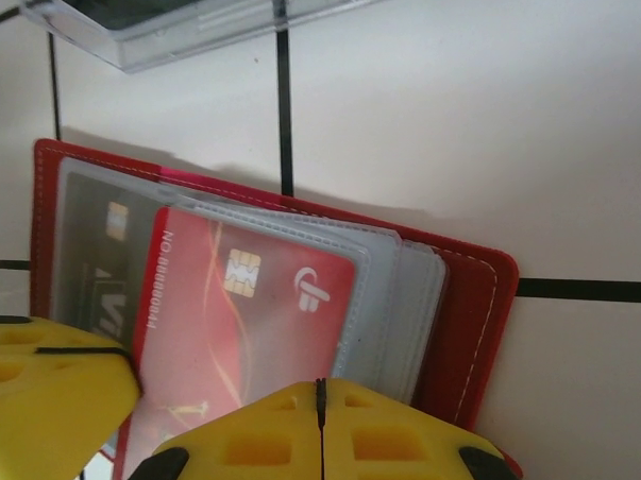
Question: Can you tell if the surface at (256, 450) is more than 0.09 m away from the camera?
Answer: nope

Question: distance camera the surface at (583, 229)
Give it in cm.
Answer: 8.2 cm

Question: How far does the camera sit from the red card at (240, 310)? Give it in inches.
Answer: 4.1 in

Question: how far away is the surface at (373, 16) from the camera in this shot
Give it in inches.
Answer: 3.9 in

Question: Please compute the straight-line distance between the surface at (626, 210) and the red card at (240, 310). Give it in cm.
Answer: 8.4 cm

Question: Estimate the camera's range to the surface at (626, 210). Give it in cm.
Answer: 7.9 cm

